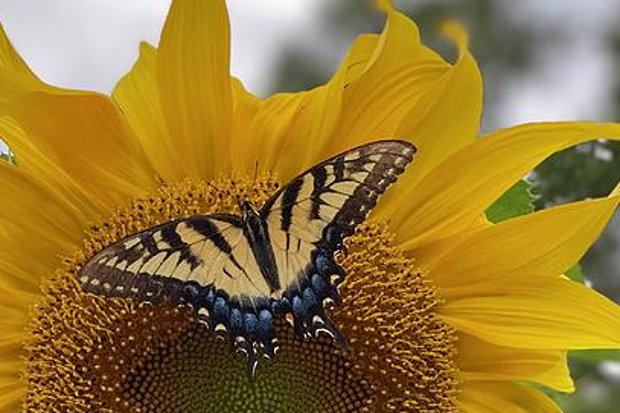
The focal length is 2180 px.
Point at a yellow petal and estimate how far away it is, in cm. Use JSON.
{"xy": [197, 60], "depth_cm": 59.1}
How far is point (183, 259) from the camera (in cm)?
58.8
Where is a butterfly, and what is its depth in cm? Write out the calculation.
Location: (256, 255)
Edges: (95, 294), (412, 157)
Apparent size = √((412 − 95)² + (294 − 157)²) = 345 px
Physical size ≈ 9.4 cm
Depth = focal length × physical size ÷ apparent size = 2180 × 9.4 ÷ 345 = 59.4 cm
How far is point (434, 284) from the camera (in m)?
0.61
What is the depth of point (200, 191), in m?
0.61
